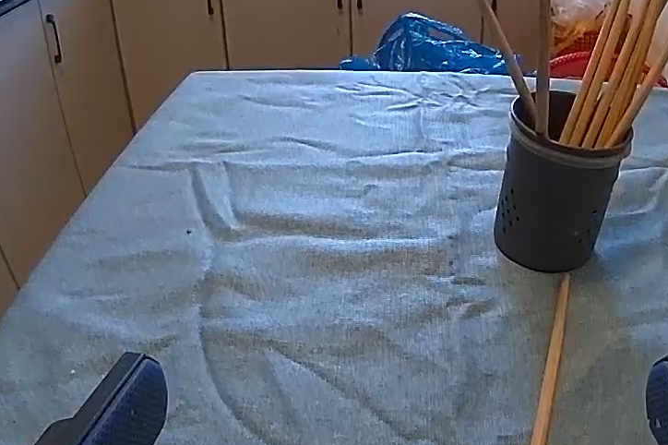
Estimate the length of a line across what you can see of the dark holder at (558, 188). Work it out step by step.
Real size ≈ 7.0 cm
Edges: (504, 174), (611, 189)
Size in the image = √((611 - 504)² + (189 - 174)²) = 108 px
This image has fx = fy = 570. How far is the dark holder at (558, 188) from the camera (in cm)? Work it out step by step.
Distance = focal length × real size / size in the image = 570 × 7.0 / 108 = 36.9 cm
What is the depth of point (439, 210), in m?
0.437
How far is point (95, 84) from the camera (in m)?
1.408
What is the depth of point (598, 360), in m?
0.311
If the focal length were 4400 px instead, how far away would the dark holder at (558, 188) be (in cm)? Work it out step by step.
Distance = focal length × real size / size in the image = 4400 × 7.0 / 108 = 285.2 cm
